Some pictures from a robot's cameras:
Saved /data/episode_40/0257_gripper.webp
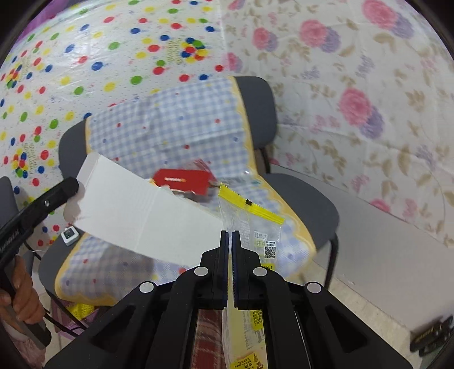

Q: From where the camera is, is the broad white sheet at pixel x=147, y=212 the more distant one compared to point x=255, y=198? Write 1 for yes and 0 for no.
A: 0
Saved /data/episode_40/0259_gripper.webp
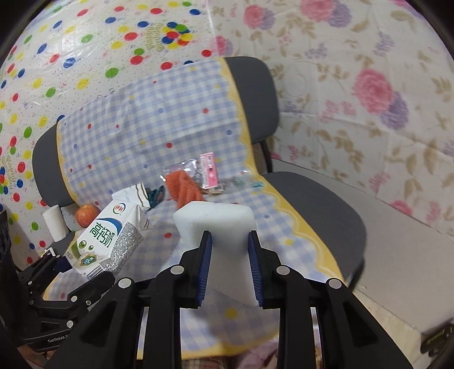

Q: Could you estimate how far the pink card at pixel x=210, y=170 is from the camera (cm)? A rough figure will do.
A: About 44 cm.
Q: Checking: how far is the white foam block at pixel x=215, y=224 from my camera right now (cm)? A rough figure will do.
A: About 12 cm.
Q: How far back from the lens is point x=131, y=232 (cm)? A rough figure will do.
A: About 16 cm.
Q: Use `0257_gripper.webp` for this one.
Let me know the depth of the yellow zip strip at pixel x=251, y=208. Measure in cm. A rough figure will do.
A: About 16 cm.
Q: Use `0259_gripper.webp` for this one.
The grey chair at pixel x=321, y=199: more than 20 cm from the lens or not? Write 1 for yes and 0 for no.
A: 1
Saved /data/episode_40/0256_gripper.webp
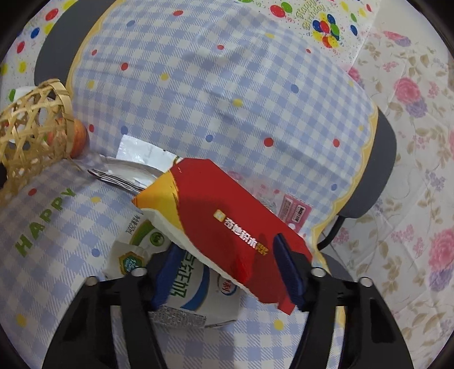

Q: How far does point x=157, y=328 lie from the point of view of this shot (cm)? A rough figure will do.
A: About 9 cm.
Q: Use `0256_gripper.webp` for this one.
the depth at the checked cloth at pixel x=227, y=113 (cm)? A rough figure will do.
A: About 24 cm.
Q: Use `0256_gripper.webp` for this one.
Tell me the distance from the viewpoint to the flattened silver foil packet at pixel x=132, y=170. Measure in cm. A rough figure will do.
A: About 22 cm.
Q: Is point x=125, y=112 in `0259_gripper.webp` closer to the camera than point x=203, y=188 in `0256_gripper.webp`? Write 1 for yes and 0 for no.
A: 0
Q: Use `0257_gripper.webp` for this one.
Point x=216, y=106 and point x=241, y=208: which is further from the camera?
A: Point x=216, y=106.
